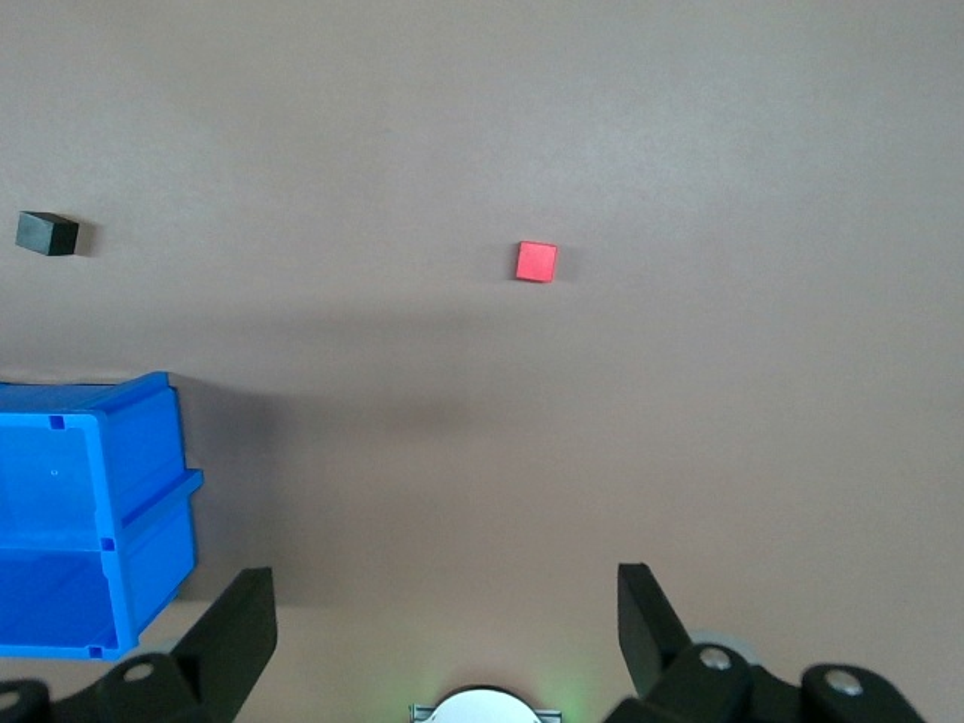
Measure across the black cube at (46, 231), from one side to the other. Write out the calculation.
Actual size ~ 4.3 cm
Endpoints: (43, 255), (50, 213)
Apparent size = sqrt((50 - 43)**2 + (255 - 213)**2) = 43 px
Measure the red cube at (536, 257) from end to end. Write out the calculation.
Actual size ~ 4.0 cm
Endpoints: (533, 282), (539, 241)
Apparent size = sqrt((539 - 533)**2 + (282 - 241)**2) = 41 px
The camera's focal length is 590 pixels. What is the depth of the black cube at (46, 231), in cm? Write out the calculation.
Distance = focal length * actual size / apparent size = 590 * 4.3 / 43 = 59.0 cm
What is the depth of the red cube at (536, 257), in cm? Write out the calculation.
Distance = focal length * actual size / apparent size = 590 * 4.0 / 41 = 57.6 cm
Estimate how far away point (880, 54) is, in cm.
52.1
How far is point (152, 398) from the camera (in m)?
0.603
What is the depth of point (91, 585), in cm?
64.5
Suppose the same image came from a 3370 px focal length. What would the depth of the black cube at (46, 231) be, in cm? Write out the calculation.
Distance = focal length * actual size / apparent size = 3370 * 4.3 / 43 = 337.0 cm
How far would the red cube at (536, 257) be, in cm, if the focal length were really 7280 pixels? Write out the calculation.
Distance = focal length * actual size / apparent size = 7280 * 4.0 / 41 = 710.2 cm
